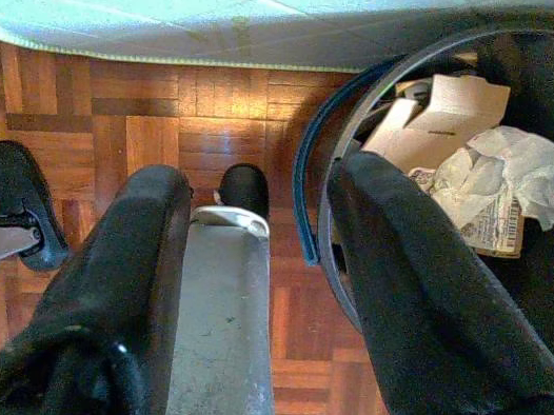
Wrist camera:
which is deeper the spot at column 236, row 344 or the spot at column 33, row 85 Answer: the spot at column 33, row 85
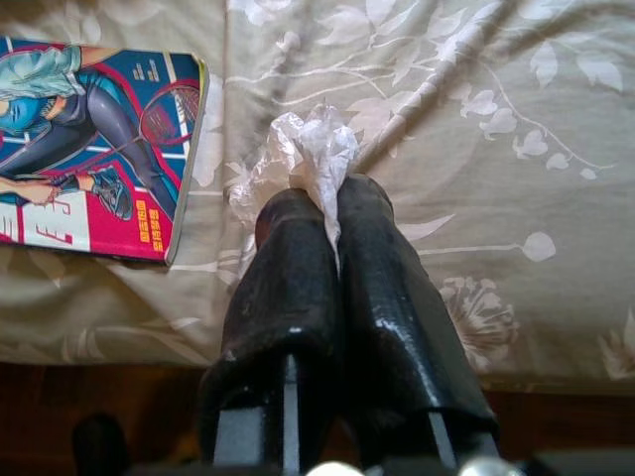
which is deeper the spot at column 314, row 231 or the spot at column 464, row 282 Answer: the spot at column 464, row 282
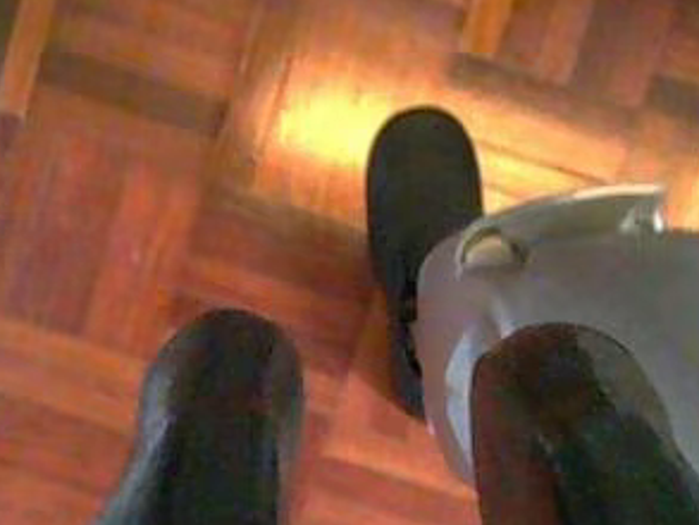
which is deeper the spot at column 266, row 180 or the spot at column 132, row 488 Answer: the spot at column 266, row 180
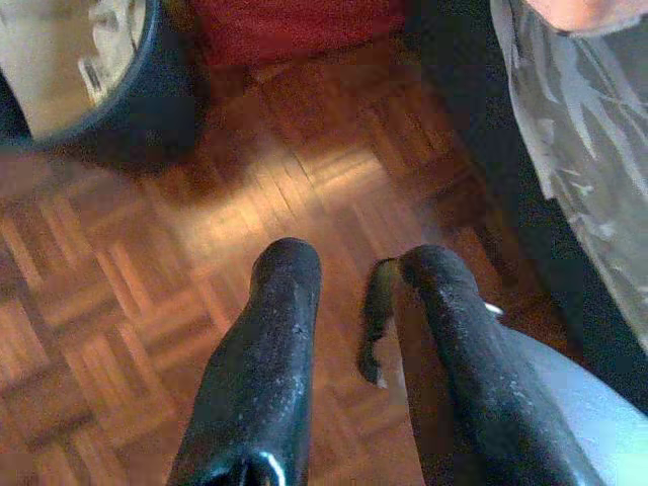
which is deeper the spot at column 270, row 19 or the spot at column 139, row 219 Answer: the spot at column 139, row 219
